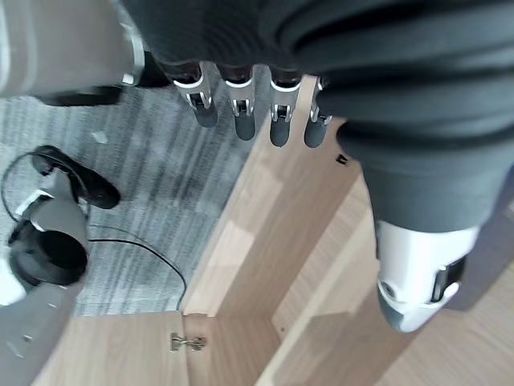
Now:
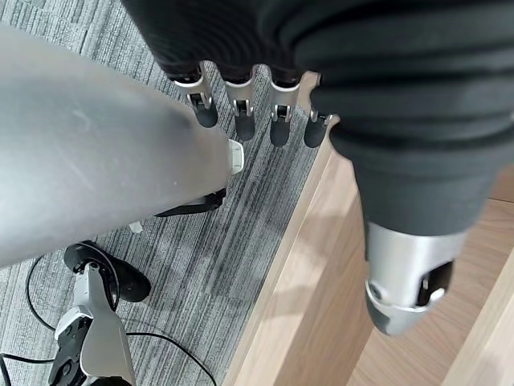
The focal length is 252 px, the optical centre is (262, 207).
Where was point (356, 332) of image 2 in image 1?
[303, 245]
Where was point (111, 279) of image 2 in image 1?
[81, 186]
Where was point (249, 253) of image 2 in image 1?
[214, 174]
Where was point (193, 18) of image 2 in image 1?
on the gripper
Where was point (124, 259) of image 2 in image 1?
[91, 168]
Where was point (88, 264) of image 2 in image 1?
[56, 168]
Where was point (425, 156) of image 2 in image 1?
on the gripper
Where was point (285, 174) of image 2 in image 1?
hidden
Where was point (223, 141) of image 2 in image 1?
hidden
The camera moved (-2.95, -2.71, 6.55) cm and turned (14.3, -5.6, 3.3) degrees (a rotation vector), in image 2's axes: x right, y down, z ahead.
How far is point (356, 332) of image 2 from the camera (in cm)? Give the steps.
In image 1: (303, 245)
Lens distortion: small
Without the rotation = (303, 245) rotated by (-14.3, 5.6, -3.3) degrees = (337, 312)
Parallax in y = 312 - 332 = -20 px
Pixels from centre = 312 - 207 = 105 px
Depth = (focal length * move down - pixels from centre * move ahead) / parallax = (252 * (-2.71) - 105 * 6.55) / (-20) = (-682.92 - 687.75) / (-20) = -1370.67 / (-20) = 68.5 cm
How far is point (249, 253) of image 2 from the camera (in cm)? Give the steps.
In image 1: (214, 174)
Lens distortion: small
Without the rotation = (214, 174) rotated by (-14.3, 5.6, -3.3) degrees = (239, 239)
Parallax in y = 239 - 253 = -14 px
Pixels from centre = 239 - 207 = 32 px
Depth = (focal length * move down - pixels from centre * move ahead) / parallax = (252 * (-2.71) - 32 * 6.55) / (-14) = (-682.92 - 209.6) / (-14) = -892.52 / (-14) = 63.8 cm
